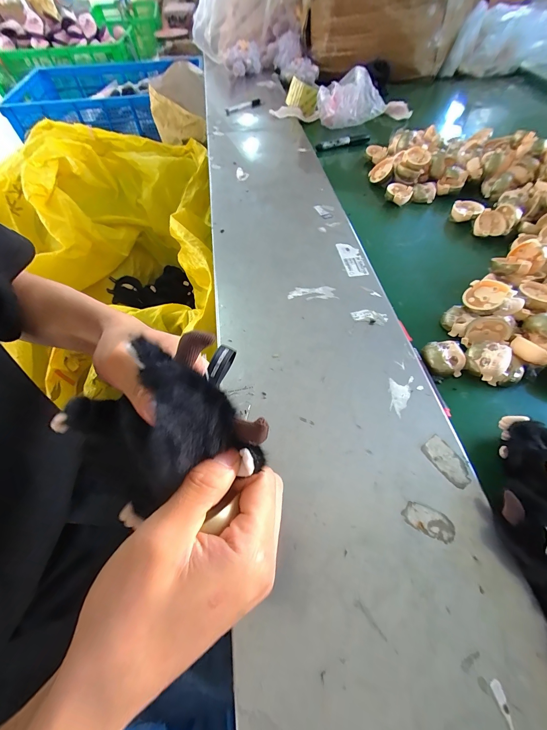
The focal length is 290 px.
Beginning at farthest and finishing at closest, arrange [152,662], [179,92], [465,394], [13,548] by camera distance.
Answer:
1. [179,92]
2. [465,394]
3. [13,548]
4. [152,662]

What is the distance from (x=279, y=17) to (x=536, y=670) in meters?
1.459

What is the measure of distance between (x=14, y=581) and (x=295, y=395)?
0.306 metres

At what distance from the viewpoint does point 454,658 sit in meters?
0.207

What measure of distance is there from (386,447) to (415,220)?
18.48 inches

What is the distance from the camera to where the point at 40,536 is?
0.898 ft

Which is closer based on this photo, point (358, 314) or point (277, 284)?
point (358, 314)

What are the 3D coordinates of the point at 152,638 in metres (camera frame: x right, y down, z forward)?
(-0.050, 0.113, 0.118)

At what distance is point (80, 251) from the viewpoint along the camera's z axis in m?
0.747

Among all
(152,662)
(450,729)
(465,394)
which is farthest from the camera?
(465,394)

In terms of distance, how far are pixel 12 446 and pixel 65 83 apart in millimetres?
2382

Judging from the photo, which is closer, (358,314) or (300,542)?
(300,542)

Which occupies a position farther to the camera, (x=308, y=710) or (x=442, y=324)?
(x=442, y=324)

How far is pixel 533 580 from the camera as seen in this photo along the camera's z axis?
0.742 ft

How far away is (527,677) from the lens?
20.0 centimetres

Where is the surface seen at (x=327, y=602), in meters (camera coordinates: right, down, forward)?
(0.042, 0.188, 0.226)

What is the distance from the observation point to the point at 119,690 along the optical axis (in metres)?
0.115

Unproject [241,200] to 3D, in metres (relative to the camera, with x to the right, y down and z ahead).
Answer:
(-0.062, -0.316, 0.549)

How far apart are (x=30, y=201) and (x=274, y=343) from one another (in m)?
0.791

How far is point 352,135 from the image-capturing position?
2.314ft

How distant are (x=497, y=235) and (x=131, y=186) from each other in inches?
39.40

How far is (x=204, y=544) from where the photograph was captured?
0.457 ft

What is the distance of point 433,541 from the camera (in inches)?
9.66
